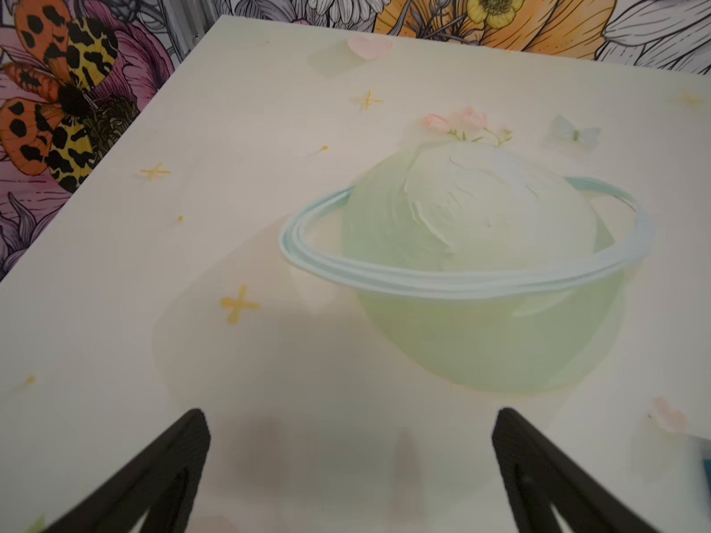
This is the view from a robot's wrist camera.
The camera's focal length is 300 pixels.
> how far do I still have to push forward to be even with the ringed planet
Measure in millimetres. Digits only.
122
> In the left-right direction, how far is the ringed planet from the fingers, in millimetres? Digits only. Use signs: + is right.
78
